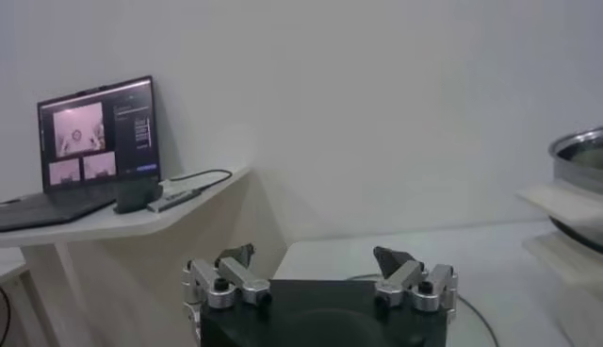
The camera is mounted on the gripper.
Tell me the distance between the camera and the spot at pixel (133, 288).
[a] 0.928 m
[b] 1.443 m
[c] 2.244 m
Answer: [a]
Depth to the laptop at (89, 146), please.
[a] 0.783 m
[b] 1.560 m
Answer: [a]
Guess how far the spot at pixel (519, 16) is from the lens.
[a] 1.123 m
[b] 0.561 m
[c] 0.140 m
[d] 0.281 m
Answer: [b]
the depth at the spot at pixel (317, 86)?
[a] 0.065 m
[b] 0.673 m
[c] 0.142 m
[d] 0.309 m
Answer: [b]
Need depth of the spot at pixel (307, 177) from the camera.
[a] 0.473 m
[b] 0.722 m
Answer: [b]
